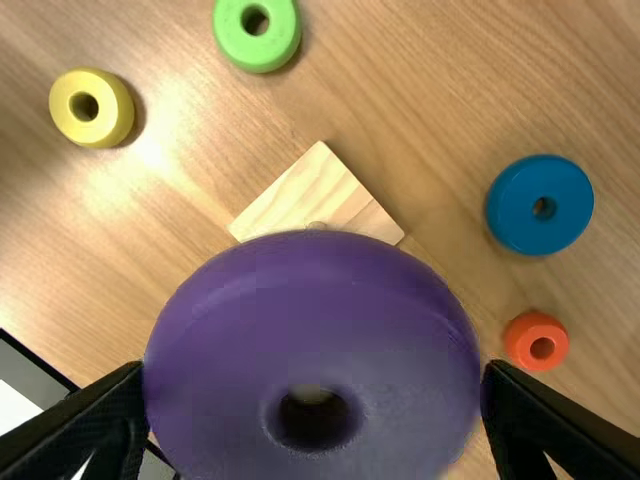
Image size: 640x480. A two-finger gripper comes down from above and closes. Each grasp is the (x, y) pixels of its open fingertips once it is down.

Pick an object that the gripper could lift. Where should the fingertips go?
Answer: [[509, 264], [556, 139]]

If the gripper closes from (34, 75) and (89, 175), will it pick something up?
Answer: No

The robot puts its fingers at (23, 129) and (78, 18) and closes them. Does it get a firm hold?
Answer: No

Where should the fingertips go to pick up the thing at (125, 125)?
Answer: [[97, 164], [102, 52]]

